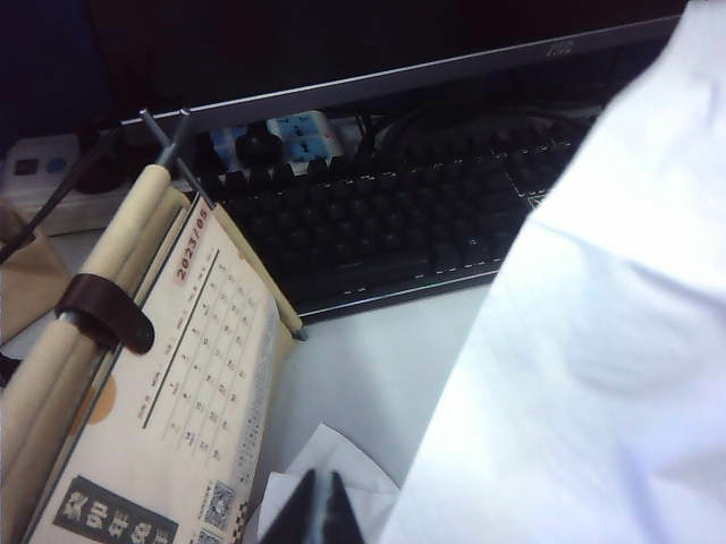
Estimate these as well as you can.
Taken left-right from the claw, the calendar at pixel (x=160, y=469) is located 7.9 cm left.
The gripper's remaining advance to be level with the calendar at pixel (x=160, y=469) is 8.2 cm.
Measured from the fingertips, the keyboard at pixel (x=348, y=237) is 29.4 cm away.
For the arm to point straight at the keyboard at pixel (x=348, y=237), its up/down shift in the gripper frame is 8.2 cm down.
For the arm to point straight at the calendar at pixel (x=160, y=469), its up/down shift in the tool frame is 9.5 cm down.
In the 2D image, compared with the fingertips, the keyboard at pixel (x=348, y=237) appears higher.
